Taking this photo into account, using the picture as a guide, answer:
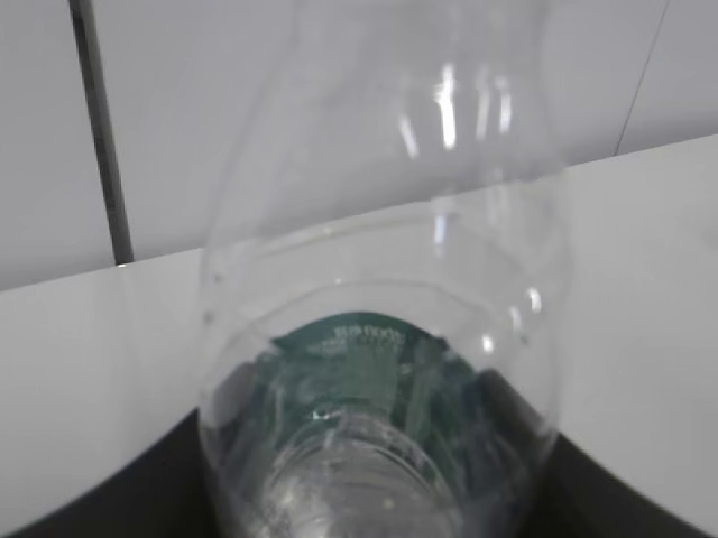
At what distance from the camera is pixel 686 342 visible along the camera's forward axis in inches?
10.06

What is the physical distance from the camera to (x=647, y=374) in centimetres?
23.6

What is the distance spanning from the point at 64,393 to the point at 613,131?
0.44 meters

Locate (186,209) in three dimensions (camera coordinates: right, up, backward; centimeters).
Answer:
(-9.3, 2.3, -29.8)

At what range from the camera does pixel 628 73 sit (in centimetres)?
43.4

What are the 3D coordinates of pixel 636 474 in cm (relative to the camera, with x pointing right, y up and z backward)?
(9.6, -7.8, -19.3)

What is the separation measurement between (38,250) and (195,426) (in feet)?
0.72

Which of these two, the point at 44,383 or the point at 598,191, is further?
the point at 598,191

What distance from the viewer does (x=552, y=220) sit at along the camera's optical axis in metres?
0.35

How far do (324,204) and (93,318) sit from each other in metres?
0.15

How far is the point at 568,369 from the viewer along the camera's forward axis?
237 millimetres

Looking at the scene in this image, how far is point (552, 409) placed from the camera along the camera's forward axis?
0.22m

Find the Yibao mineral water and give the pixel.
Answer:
(380, 336)

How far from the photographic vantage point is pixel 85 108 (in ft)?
0.81

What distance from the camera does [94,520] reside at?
66mm

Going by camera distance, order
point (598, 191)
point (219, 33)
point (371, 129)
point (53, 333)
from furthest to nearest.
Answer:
point (598, 191)
point (371, 129)
point (219, 33)
point (53, 333)

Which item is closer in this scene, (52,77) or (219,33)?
(52,77)

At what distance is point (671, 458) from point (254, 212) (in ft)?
0.76
